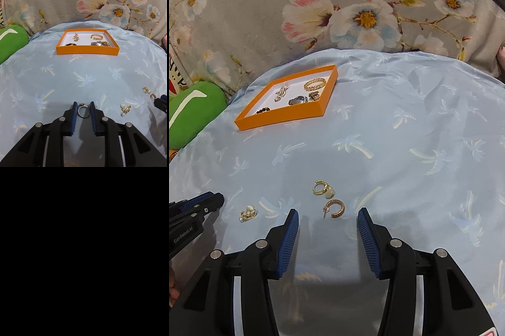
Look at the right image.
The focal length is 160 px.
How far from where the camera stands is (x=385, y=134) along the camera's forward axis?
19.6 centimetres

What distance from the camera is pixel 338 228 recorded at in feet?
0.412

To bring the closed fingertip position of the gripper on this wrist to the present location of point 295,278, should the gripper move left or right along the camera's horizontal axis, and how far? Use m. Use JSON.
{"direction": "left", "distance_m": 0.026}

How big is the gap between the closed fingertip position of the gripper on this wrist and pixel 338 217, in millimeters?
9

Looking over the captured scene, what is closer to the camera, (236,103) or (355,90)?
(355,90)

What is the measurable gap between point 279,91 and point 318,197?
0.345m

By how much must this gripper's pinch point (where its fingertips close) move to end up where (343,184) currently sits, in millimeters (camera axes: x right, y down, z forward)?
(12, -26, 29)

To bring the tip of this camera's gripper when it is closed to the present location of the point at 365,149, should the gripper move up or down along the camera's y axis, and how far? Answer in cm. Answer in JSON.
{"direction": "up", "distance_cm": 6.3}

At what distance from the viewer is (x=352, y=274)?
98 mm

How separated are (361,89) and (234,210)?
316 millimetres

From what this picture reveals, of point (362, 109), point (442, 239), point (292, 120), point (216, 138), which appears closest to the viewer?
point (442, 239)

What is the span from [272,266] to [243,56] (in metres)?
0.645

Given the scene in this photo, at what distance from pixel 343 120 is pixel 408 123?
0.096m

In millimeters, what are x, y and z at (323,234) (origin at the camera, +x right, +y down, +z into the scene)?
(-11, 55, 124)

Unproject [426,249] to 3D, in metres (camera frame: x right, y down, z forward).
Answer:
(0.069, 0.061, 0.097)

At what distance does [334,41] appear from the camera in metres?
0.393

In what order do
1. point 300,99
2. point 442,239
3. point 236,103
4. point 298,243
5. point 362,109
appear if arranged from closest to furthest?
1. point 442,239
2. point 298,243
3. point 362,109
4. point 300,99
5. point 236,103

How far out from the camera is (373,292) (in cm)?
8.5

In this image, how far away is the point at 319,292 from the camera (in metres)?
0.091

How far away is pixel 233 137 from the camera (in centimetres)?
29.8

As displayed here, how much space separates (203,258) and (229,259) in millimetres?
132

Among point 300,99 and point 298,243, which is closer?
point 298,243

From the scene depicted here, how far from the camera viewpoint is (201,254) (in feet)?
0.391

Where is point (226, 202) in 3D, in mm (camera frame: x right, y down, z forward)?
(-144, 44, 170)

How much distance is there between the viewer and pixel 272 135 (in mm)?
254

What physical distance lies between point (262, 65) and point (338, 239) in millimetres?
610

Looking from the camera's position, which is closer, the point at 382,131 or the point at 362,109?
the point at 382,131
